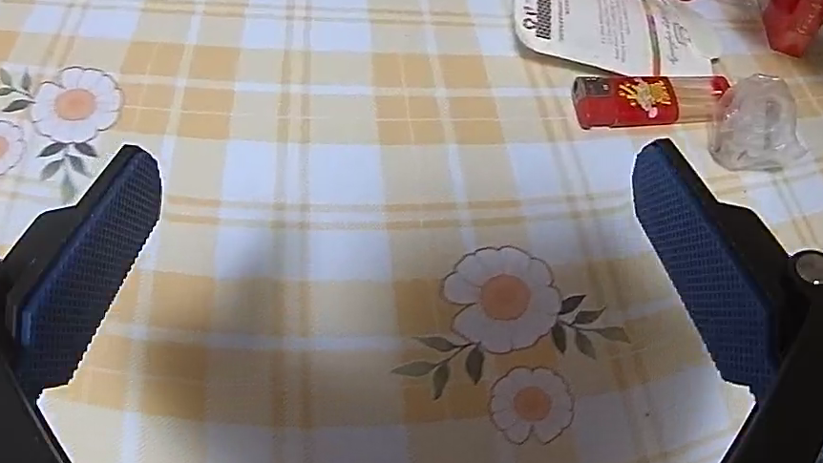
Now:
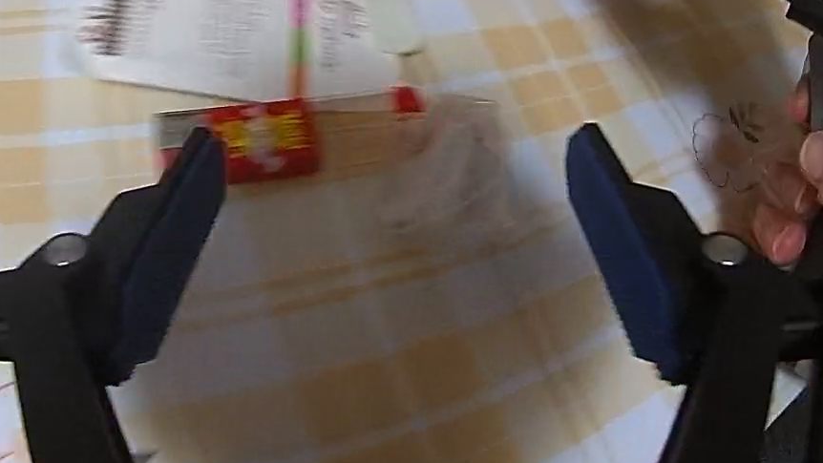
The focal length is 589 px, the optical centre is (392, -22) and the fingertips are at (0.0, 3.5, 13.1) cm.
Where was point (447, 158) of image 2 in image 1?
[752, 117]
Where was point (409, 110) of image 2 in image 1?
[722, 89]
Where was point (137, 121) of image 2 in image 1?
[554, 85]
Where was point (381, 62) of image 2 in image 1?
[701, 61]
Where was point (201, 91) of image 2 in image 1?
[601, 67]
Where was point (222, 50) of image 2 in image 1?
[611, 43]
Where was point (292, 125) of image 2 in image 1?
[661, 90]
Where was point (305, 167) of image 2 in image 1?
[670, 115]
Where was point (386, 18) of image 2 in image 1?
[700, 36]
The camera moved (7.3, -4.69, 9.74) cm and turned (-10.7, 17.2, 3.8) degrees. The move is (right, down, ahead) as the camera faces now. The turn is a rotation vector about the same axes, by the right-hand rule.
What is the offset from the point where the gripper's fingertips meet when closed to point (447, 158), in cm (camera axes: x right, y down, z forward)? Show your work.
Match in image 1: (752, 117)
Lens distortion: too large to triangulate
Depth by eye ≈ 18.5 cm
Right of the camera ≈ 1.8 cm
Down from the camera ≈ 5.9 cm
From the fingertips = (right, down, depth) - fingertips = (1.8, 5.9, 18.5) - (0.0, 3.5, 13.1) = (1.8, 2.4, 5.4) cm
Is that point where the fingertips would close? no
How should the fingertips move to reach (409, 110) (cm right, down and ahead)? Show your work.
Match in image 1: (722, 89)
Lens distortion: too large to triangulate
Depth by eye ≈ 18.8 cm
Right of the camera = (x - centre x) · depth / focal length = (409 - 392) · 18.8 / 589 = 0.5 cm
Down from the camera = (y - centre y) · depth / focal length = (110 - (-22)) · 18.8 / 589 = 4.2 cm
From the fingertips = (right, down, depth) - fingertips = (0.5, 4.2, 18.8) - (0.0, 3.5, 13.1) = (0.5, 0.7, 5.7) cm
Is that point where the fingertips would close? no
